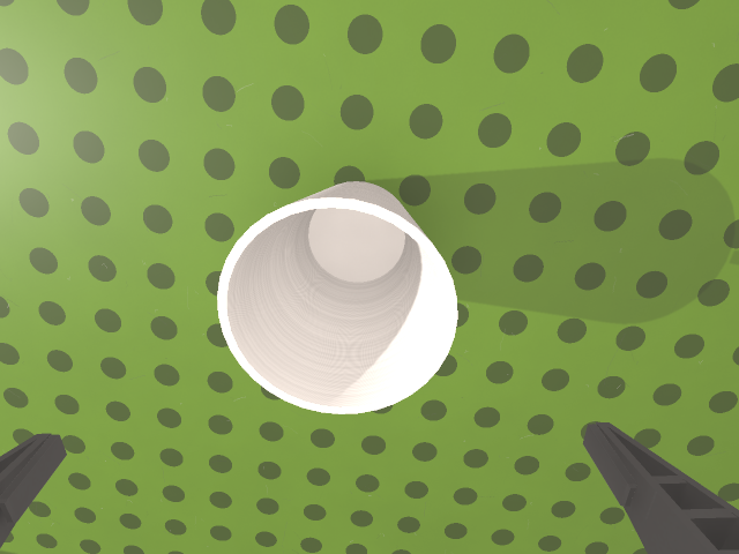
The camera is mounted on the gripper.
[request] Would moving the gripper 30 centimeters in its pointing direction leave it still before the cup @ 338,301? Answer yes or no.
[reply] no
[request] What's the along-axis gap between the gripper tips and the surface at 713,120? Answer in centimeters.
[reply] 13.0 centimeters
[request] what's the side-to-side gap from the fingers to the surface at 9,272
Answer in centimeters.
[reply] left 17.9 centimeters
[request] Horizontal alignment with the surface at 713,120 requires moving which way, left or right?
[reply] right
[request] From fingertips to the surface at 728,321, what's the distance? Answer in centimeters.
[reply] 23.6 centimeters
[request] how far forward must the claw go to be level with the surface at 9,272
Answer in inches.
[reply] 6.1 inches
